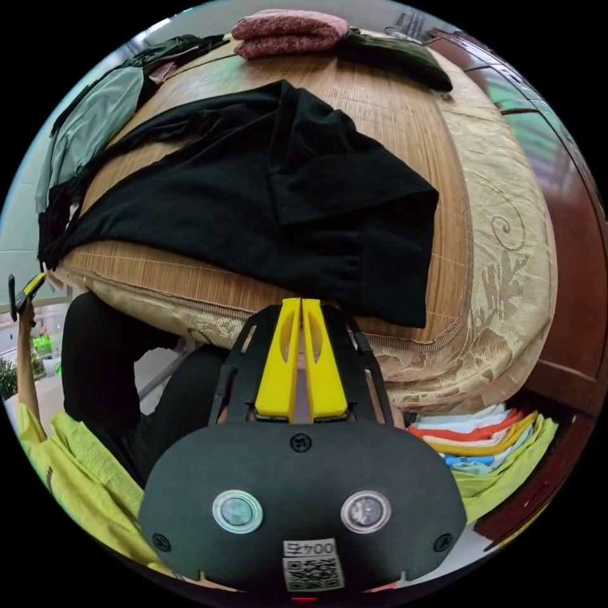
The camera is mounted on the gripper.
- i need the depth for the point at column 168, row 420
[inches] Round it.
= 7
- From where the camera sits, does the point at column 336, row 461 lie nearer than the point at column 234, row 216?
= yep
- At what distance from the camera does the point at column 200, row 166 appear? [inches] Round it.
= 7
